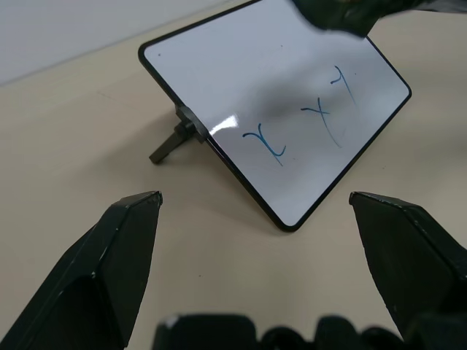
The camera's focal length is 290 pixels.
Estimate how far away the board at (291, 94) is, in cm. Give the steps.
Physical size ≈ 19.3 cm
Edges: (223, 12), (350, 165)
Apparent size = sqrt((350 - 223)^2 + (165 - 12)^2) = 199 px
Depth = focal length * physical size / apparent size = 290 * 19.3 / 199 = 28.1 cm
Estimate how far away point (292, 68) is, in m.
0.288
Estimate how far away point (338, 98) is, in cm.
30.5
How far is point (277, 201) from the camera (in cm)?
23.5
